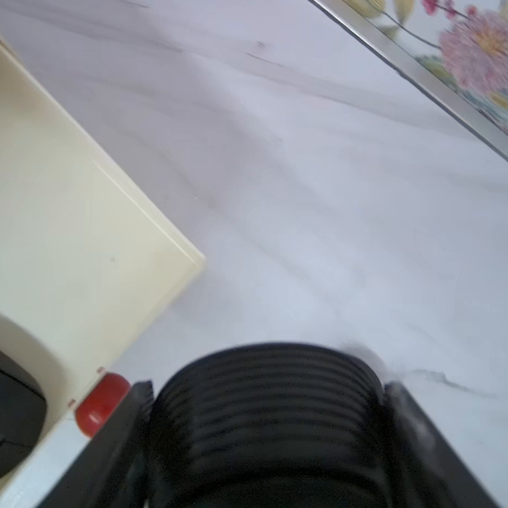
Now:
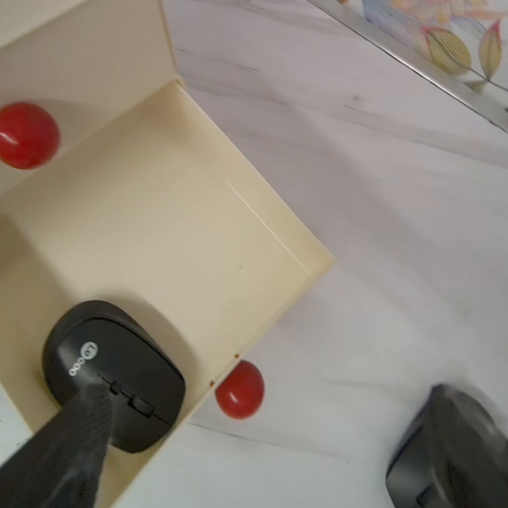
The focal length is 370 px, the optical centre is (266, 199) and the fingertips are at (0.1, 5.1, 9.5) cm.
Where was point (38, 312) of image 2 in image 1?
out of view
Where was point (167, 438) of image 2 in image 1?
[25, 461]
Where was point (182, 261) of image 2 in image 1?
[38, 260]
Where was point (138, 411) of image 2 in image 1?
out of view
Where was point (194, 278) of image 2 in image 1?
[55, 279]
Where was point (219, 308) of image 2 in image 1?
[86, 312]
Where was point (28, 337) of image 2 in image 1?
out of view
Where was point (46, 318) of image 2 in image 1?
out of view
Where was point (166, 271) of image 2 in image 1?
[17, 274]
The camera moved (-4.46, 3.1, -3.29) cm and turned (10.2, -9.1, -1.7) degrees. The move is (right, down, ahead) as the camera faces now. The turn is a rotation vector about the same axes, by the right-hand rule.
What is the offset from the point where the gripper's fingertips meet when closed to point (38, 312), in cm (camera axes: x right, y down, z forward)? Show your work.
In image 1: out of view, so can't triangulate
Estimated depth ≈ 25.9 cm
Right of the camera ≈ -15.9 cm
Down from the camera ≈ 7.4 cm
From the fingertips = (right, down, depth) − fingertips = (-15.9, 7.4, 25.9) − (0.1, 5.1, 9.5) = (-16.0, 2.3, 16.4) cm
Is that point where the fingertips would close? no
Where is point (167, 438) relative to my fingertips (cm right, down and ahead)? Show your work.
In image 1: (25, 461)
Lens distortion: small
Without the rotation = (25, 461) rotated by (-10.2, 9.1, 1.7) degrees = (64, 535)
Disparity in x = 64 − 167 = -103 px
Pixels from centre = 64 − 266 = -202 px
Depth = (focal length × move right − pixels from centre × move ahead) / disparity = (370 × (-4.46) − (-202) × (-3.29)) / (-103) = (-1650.2 − 664.58) / (-103) = -2314.78 / (-103) = 22.5 cm
Right of the camera ≈ -6.0 cm
Down from the camera ≈ 13.6 cm
From the fingertips = (right, down, depth) − fingertips = (-6.0, 13.6, 22.5) − (0.1, 5.1, 9.5) = (-6.1, 8.5, 13.0) cm
Is that point where the fingertips would close? no
